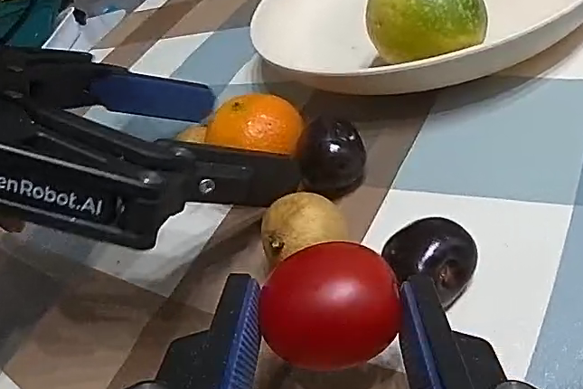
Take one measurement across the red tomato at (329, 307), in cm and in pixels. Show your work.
Physical size ≈ 2.9 cm
Opposite edges: (314, 245), (344, 368)
Size in the image = √((344 - 314)² + (368 - 245)²) = 127 px
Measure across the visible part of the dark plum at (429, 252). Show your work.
Physical size ≈ 2.6 cm
Opposite edges: (395, 232), (472, 278)
Size in the image = √((472 - 395)² + (278 - 232)²) = 90 px
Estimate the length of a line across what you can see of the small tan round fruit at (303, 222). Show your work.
Physical size ≈ 2.7 cm
Opposite edges: (261, 238), (339, 210)
Size in the image = √((339 - 261)² + (238 - 210)²) = 83 px
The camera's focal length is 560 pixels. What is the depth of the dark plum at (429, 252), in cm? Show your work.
Depth = focal length · physical size / size in the image = 560 · 2.6 / 90 = 16.2 cm
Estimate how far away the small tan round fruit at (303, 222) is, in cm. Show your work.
Depth = focal length · physical size / size in the image = 560 · 2.7 / 83 = 18.2 cm
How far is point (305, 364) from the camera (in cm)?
12.0
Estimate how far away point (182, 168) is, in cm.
15.1
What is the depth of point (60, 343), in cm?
21.1
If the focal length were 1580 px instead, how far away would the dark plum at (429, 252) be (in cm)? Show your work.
Depth = focal length · physical size / size in the image = 1580 · 2.6 / 90 = 45.6 cm
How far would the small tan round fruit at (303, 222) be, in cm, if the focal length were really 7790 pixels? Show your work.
Depth = focal length · physical size / size in the image = 7790 · 2.7 / 83 = 253.4 cm
